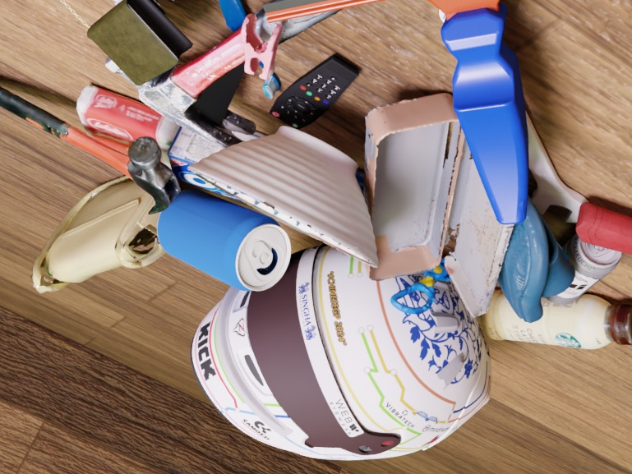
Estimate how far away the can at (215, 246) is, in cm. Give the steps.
Edge pixels: (161, 211), (284, 273)
Physical size ≈ 14.5 cm
Apparent size = sqrt((284 - 161)^2 + (273 - 211)^2) = 138 px
Focal length ≈ 750 px
Depth = focal length * physical size / apparent size = 750 * 14.5 / 138 = 78.8 cm
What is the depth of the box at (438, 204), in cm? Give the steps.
Edge pixels: (451, 96), (462, 302)
Physical size ≈ 17.3 cm
Apparent size = sqrt((462 - 451)^2 + (302 - 96)^2) = 206 px
Depth = focal length * physical size / apparent size = 750 * 17.3 / 206 = 63.0 cm
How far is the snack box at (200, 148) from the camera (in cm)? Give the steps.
Edge pixels: (170, 161), (363, 175)
Physical size ≈ 19.6 cm
Apparent size = sqrt((363 - 170)^2 + (175 - 161)^2) = 194 px
Depth = focal length * physical size / apparent size = 750 * 19.6 / 194 = 75.8 cm
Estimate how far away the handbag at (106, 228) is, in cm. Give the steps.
Edge pixels: (33, 285), (164, 250)
Physical size ≈ 16.9 cm
Apparent size = sqrt((164 - 33)^2 + (285 - 250)^2) = 136 px
Depth = focal length * physical size / apparent size = 750 * 16.9 / 136 = 93.2 cm
